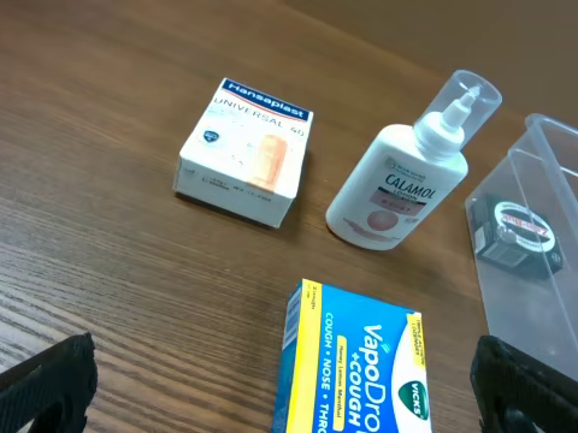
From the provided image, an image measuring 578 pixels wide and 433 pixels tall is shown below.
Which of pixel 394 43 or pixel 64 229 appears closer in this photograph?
pixel 64 229

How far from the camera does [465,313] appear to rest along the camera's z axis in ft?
0.976

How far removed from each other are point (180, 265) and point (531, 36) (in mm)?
551

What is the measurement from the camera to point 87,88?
1.028ft

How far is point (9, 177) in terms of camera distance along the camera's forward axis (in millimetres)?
241

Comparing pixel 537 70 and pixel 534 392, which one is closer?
pixel 534 392

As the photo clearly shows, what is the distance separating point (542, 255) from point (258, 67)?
0.318 m

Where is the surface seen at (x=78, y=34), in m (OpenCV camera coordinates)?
(-0.192, -0.167, 0.353)

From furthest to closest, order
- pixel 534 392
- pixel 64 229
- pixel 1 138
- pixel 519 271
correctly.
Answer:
1. pixel 519 271
2. pixel 1 138
3. pixel 64 229
4. pixel 534 392

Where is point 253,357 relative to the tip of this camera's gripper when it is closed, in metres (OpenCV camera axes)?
(-0.019, 0.047, 0.127)

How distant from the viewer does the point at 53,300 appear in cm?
20.5

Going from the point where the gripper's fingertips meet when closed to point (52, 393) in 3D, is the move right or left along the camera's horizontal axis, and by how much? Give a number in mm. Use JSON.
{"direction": "left", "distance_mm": 46}

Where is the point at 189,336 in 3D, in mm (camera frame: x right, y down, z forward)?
(-55, 67, 217)

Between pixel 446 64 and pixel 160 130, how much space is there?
1.466ft

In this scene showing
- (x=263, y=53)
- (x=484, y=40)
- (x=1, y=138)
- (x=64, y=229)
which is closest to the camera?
(x=64, y=229)

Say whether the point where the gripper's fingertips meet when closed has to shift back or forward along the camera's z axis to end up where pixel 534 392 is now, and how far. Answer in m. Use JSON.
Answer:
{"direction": "back", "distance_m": 0.022}

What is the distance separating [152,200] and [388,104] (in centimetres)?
31.8

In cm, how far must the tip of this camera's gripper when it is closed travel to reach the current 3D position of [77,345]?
4.7

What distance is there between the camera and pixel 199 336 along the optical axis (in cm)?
21.9

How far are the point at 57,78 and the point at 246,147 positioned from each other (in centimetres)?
17.2

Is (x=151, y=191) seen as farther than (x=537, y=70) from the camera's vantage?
No

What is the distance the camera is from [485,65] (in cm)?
55.8

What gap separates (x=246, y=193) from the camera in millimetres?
260

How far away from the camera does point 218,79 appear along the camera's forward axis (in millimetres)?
381

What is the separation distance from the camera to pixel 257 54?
438mm

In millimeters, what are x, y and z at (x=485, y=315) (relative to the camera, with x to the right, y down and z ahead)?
(153, 77, 302)

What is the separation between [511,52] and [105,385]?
61.4cm
